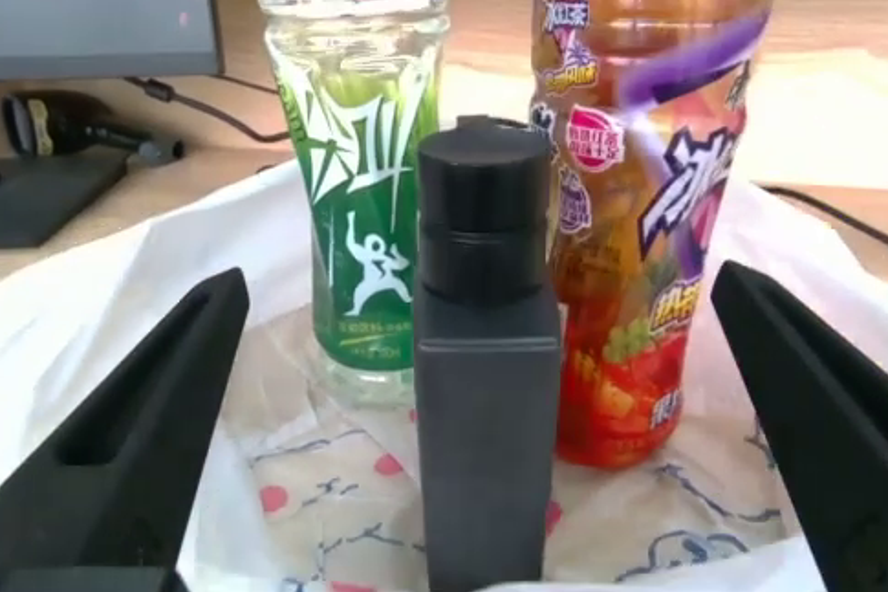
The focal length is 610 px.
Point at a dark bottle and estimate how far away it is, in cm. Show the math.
Pixel: (486, 301)
Endpoints: (414, 356), (559, 356)
Apparent size = 559 − 414 = 145 px
Real size ≈ 3.1 cm
Distance from the camera = focal length × real size / apparent size = 610 × 3.1 / 145 = 13.0 cm
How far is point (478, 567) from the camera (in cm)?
16.8
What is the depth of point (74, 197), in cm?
47.4
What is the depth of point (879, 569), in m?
0.078
